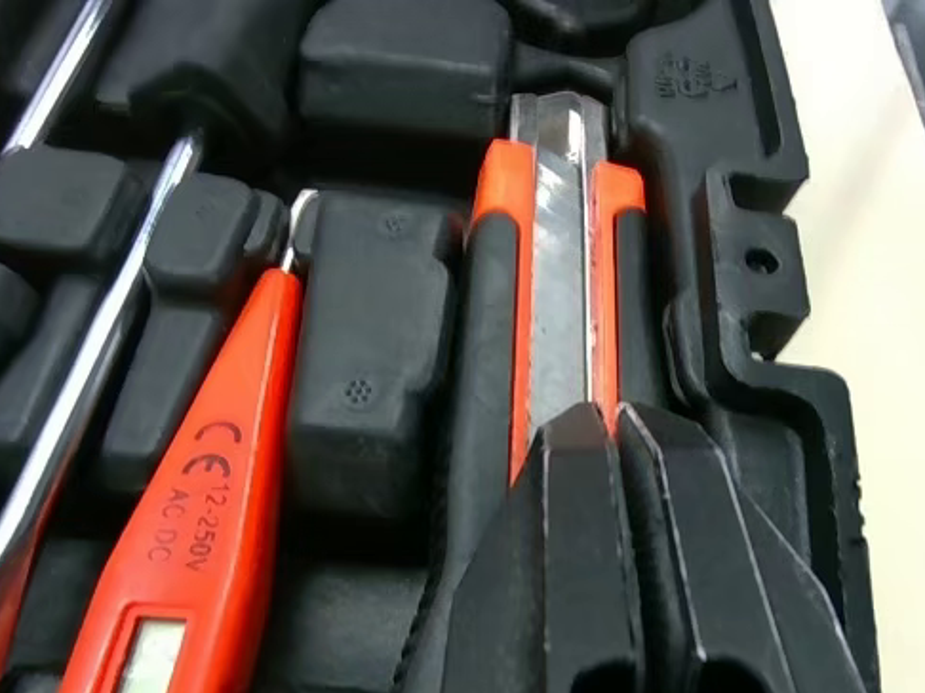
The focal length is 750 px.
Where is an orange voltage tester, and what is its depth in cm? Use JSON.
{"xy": [179, 572], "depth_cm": 8.8}
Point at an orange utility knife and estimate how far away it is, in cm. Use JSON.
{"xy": [560, 248], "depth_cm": 12.1}
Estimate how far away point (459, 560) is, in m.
0.092
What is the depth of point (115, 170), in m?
0.116
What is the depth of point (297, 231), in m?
0.117
